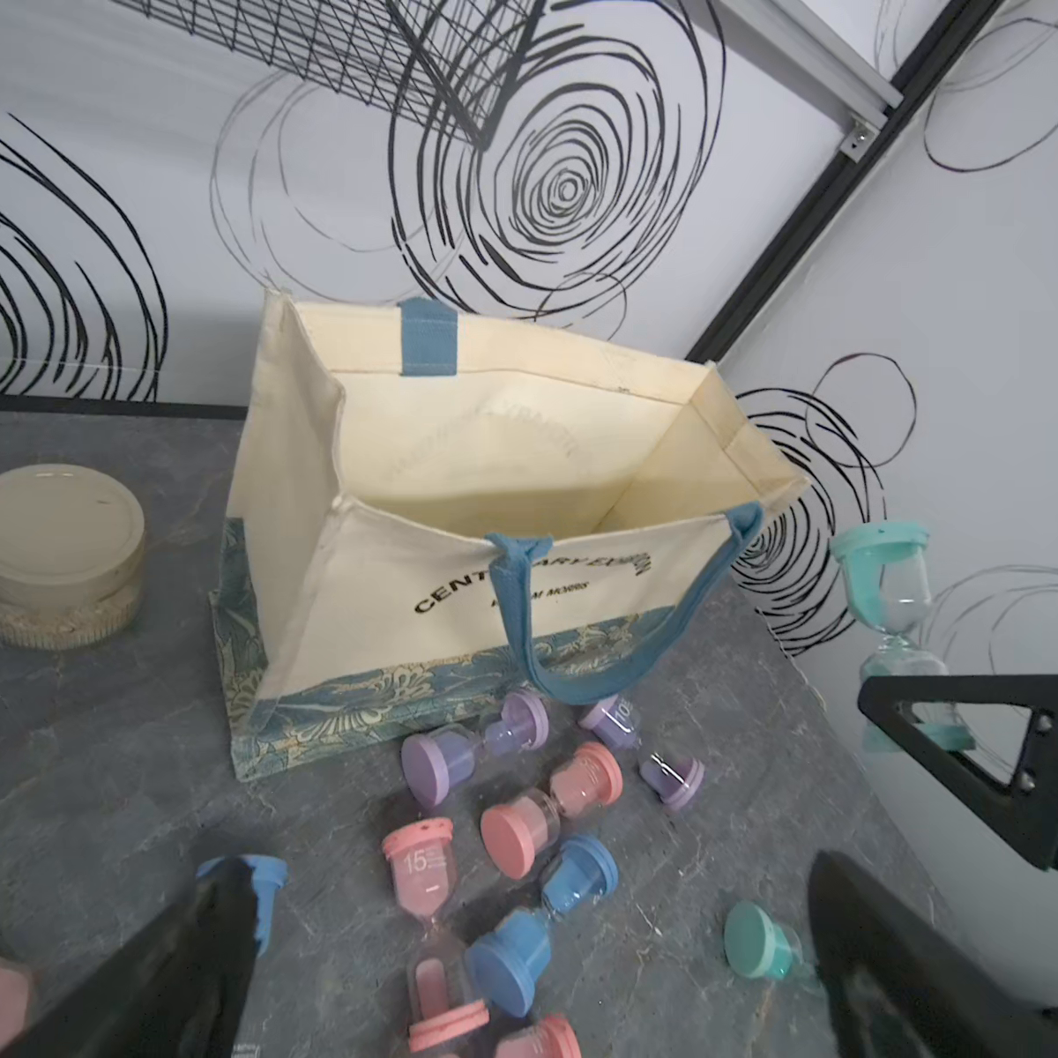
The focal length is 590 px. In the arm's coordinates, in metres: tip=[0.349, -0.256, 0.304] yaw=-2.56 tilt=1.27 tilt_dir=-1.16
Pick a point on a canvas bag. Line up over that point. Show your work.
Canvas bag: at (502, 490)
Where the gripper would land: (238, 1046)
Offset right in the image: about 0.079 m
Offset up in the image: about 0.306 m
Image right, in the arm's axes = (cos(yaw), sin(yaw)) = (cos(-2.56), sin(-2.56)) = (-0.836, -0.549)
Image up, in the arm's axes = (-sin(yaw), cos(yaw)) = (0.549, -0.836)
Move = offset right * image right + offset up * image up = 0.079 * (-0.836, -0.549) + 0.306 * (0.549, -0.836) = (0.102, -0.299) m
New position = tip + move = (0.349, -0.256) + (0.102, -0.299) = (0.451, -0.555) m
Length of the move = sqrt(0.102^2 + (-0.299)^2) = 0.316 m
Lined up before moving (within 0.02 m)? 0.316 >= 0.02, so no
